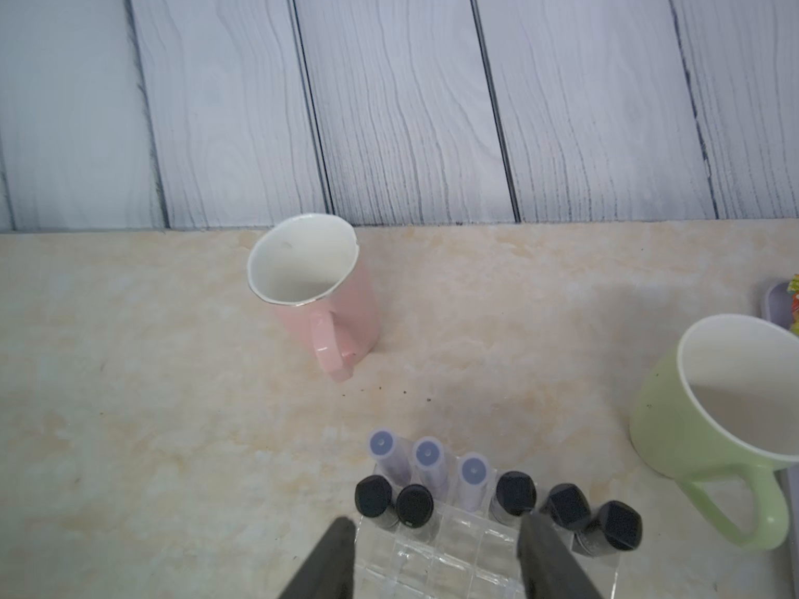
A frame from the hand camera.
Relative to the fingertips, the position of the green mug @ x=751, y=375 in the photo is higher.
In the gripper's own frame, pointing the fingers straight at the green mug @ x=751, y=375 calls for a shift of 20.4 centimetres to the right and 4.2 centimetres down.
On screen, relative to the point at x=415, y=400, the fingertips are lower.
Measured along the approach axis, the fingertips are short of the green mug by 12.9 centimetres.
